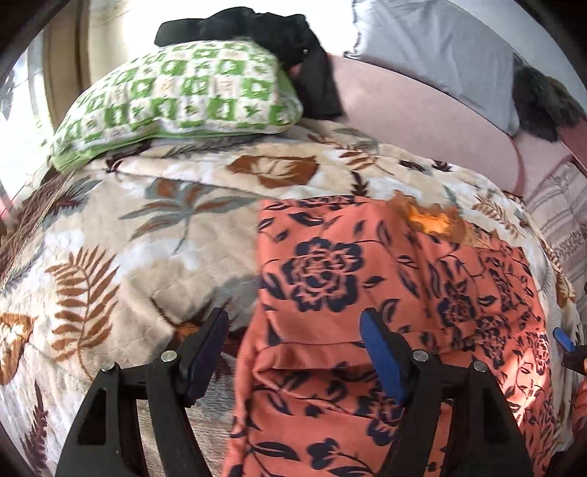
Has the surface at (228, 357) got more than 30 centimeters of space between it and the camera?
No.

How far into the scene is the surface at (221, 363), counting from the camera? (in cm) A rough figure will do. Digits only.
15

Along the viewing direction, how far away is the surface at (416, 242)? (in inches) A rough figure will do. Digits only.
9

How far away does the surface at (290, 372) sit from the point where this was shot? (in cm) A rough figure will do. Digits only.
14

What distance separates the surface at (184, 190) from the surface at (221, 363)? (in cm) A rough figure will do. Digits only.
23

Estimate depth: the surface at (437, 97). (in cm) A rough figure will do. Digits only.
38

